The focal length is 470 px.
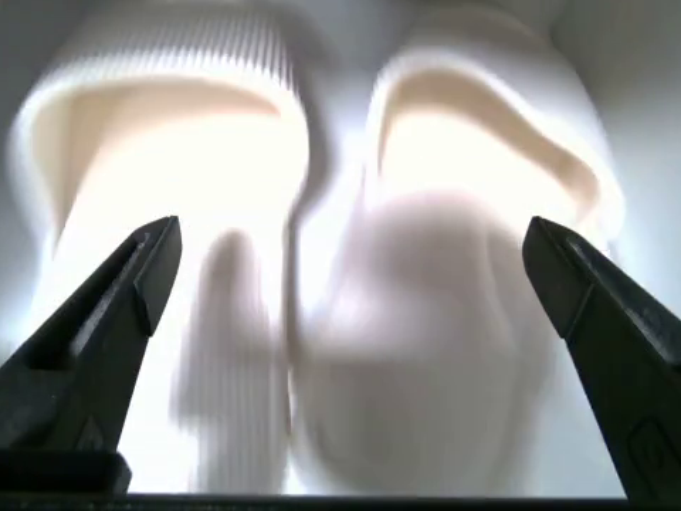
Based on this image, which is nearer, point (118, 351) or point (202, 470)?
point (118, 351)

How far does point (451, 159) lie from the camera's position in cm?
18.7

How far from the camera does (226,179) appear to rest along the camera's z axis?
6.80 inches

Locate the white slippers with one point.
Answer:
(248, 320)

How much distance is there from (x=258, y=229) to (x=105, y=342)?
8.9 cm

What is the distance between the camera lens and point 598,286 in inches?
3.71

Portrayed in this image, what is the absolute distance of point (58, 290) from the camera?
0.482 ft

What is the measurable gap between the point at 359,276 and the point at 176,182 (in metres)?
0.076

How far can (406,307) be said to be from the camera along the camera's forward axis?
161 millimetres

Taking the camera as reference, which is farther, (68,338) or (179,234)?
(179,234)

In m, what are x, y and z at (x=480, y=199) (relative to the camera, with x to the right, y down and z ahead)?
(0.054, -0.022, 0.183)

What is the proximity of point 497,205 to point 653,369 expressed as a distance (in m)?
0.113

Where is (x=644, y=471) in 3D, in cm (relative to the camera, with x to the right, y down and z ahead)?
(5.2, 3.7, 8.1)

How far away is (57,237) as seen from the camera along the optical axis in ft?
0.514

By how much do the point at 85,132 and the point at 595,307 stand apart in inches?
6.61

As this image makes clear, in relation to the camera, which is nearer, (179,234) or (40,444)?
(40,444)

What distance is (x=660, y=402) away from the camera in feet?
0.251

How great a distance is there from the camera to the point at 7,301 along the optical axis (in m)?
0.151
